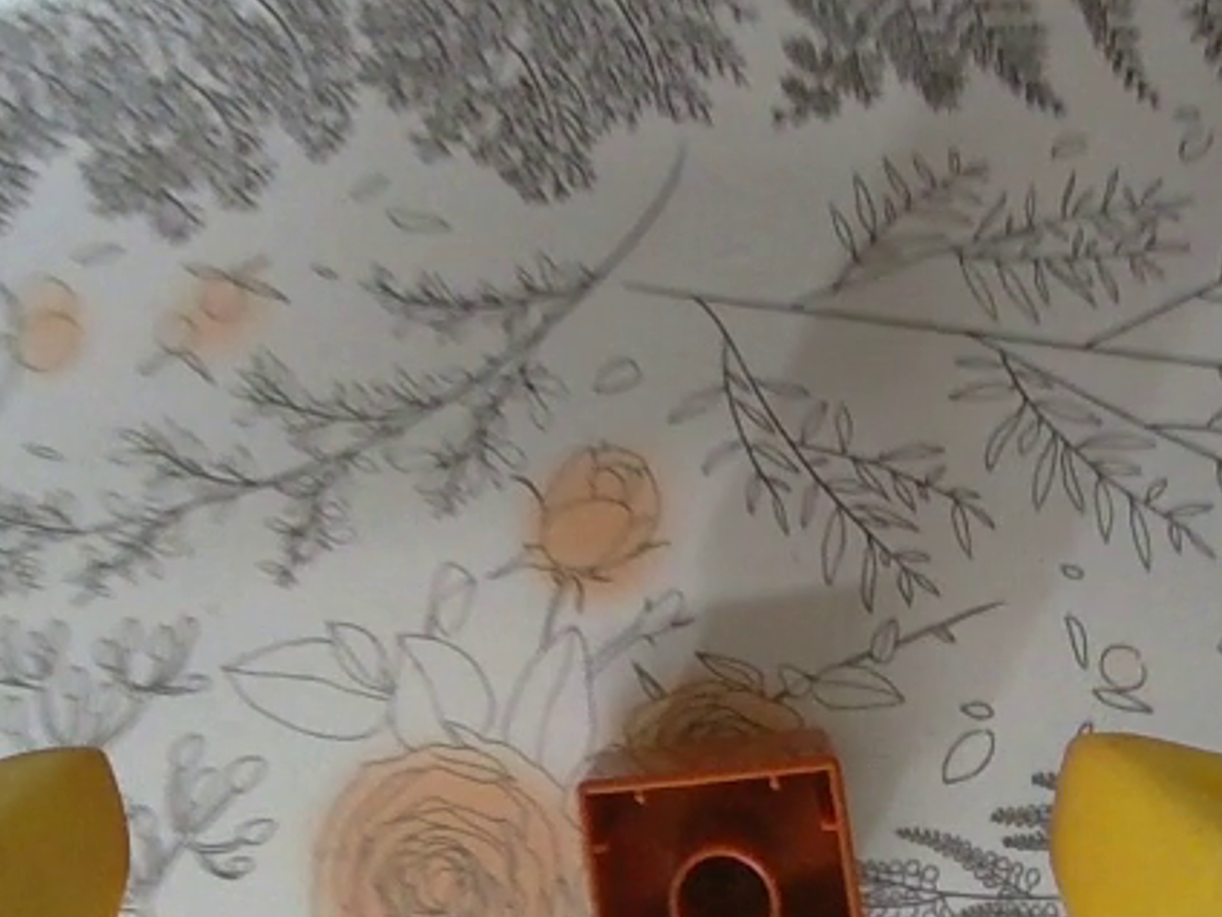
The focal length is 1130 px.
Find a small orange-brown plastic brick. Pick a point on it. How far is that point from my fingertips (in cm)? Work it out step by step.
Where the fingertips would meet: at (590, 800), depth ≈ 9.3 cm
Small orange-brown plastic brick: at (727, 904), depth ≈ 13.6 cm
Ahead = object depth − fingertip depth = 13.6 − 9.3 = 4.3 cm
Right of the fingertips ≈ 1.7 cm
Down from the fingertips ≈ 2.9 cm
Straight-line distance = √(ahead² + right² + down²) = √(4.3² + 1.7² + 2.9²) = 5.5 cm
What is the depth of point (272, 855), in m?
0.163
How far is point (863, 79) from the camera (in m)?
0.165
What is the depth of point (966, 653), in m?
0.153
